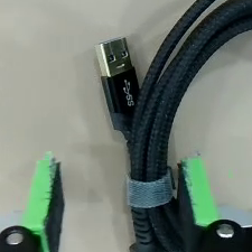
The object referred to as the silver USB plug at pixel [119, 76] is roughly 33 mm long.
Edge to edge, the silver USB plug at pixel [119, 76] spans 13 mm.
